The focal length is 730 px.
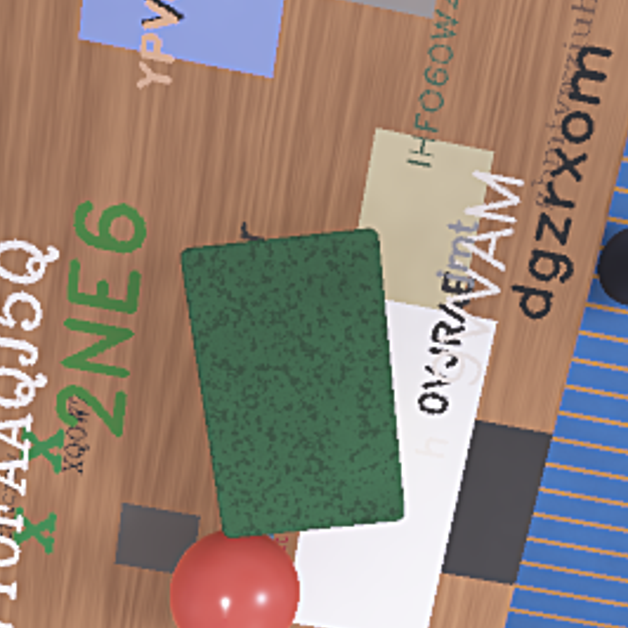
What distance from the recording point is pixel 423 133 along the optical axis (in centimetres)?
24.4

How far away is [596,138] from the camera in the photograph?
0.24 m

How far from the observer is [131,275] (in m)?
0.25

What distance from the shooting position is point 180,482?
9.97 inches

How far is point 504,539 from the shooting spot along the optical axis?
9.77 inches

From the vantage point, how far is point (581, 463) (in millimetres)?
859

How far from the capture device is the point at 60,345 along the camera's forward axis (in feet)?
0.83

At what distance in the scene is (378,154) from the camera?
9.66 inches
